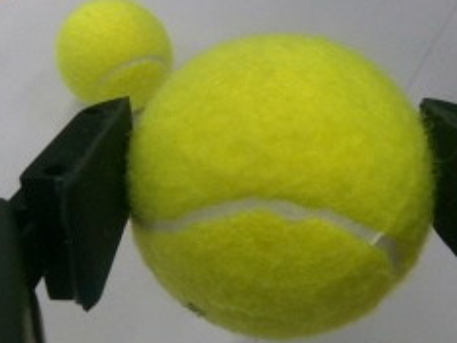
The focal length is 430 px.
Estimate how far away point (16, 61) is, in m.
0.29
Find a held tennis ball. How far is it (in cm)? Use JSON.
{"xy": [277, 185], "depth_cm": 8.1}
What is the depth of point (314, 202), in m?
0.08
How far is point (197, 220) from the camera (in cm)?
8.6
